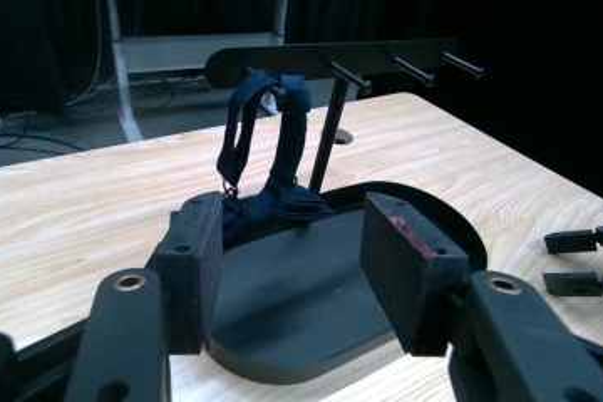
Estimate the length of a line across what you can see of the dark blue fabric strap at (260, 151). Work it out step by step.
True size: about 5.7 cm
Edge pixels: (218, 159), (304, 143)
Size in pixels = sqrt((304 - 218)^2 + (159 - 143)^2) = 87 px
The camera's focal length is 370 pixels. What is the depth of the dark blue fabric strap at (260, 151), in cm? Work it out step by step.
Distance from the camera = focal length * true size / size in pixels = 370 * 5.7 / 87 = 24.2 cm
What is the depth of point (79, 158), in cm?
44.6
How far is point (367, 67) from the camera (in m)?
0.27
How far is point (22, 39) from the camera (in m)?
1.31
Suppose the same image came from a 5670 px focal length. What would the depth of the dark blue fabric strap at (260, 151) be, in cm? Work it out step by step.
Distance from the camera = focal length * true size / size in pixels = 5670 * 5.7 / 87 = 371.5 cm
